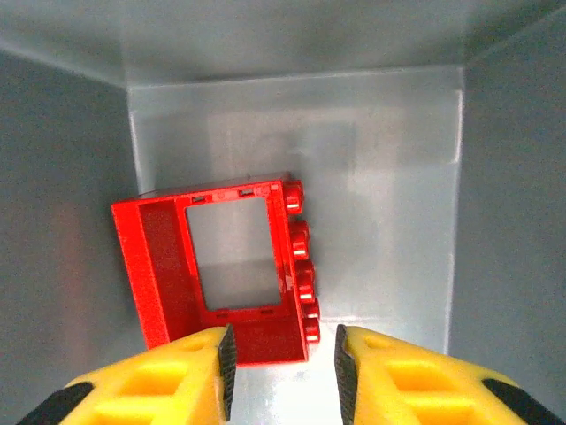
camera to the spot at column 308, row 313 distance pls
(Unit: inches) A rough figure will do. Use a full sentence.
The camera sees the spot at column 308, row 313 at a depth of 5 inches.
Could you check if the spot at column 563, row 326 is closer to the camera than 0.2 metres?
yes
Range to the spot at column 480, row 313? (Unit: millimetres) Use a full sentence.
Looking through the camera, the spot at column 480, row 313 is about 126 millimetres away.
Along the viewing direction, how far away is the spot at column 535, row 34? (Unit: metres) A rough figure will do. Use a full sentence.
From the lens, the spot at column 535, row 34 is about 0.09 metres away.
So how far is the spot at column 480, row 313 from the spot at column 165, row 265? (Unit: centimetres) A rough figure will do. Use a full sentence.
A straight line from the spot at column 480, row 313 to the spot at column 165, row 265 would be 12 centimetres long.
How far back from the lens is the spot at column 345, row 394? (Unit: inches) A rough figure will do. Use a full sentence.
The spot at column 345, row 394 is at a depth of 3 inches.
